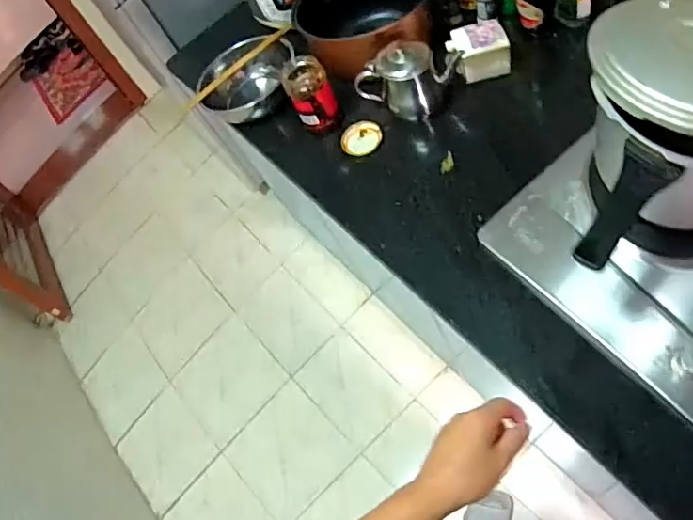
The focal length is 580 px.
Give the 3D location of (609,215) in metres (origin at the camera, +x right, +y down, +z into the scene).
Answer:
(0.240, -0.046, 0.495)

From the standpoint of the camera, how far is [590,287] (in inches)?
27.17

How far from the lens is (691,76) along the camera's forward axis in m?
0.490

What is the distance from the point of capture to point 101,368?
1.824 m

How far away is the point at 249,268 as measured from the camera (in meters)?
1.780

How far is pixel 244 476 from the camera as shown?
58.30 inches

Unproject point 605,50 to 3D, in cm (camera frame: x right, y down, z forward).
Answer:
(26.5, -23.7, 55.1)

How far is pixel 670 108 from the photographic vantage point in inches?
19.55

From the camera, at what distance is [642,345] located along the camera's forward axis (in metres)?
0.639

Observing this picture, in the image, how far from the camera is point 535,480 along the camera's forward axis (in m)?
1.206

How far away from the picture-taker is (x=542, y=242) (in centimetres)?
71.3

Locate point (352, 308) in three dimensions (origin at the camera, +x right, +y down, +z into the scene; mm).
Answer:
(18, 134, 1608)
